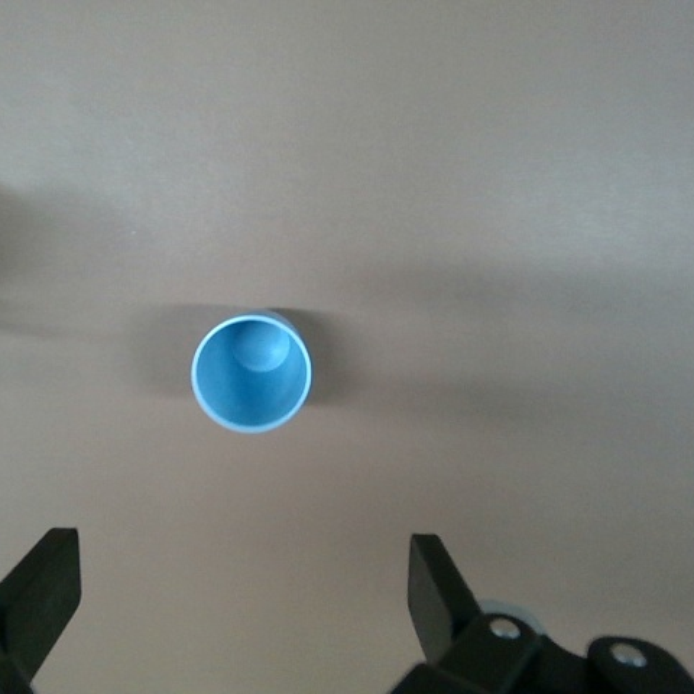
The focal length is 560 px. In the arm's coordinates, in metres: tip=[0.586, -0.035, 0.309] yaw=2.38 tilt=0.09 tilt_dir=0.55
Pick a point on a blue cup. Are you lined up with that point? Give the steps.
Blue cup: at (252, 362)
Spot straight below the gripper: (277, 362)
Gap right in the picture ~ -0.021 m
Gap up in the picture ~ 0.001 m
Picture right, in the arm's axes = (cos(yaw), sin(yaw)) = (cos(2.38), sin(2.38)) = (-0.724, 0.690)
Picture up, in the arm's axes = (-sin(yaw), cos(yaw)) = (-0.690, -0.724)
Move = gap right * picture right + gap up * picture up = -0.021 * (-0.724, 0.690) + 0.001 * (-0.690, -0.724) = (0.015, -0.015) m
Target = tip + move = (0.586, -0.035) + (0.015, -0.015) = (0.601, -0.050) m
Distance to move = sqrt(0.015**2 + (-0.015)**2) = 0.021 m
Lined up (within 0.02 m)? 0.021 >= 0.02, so no
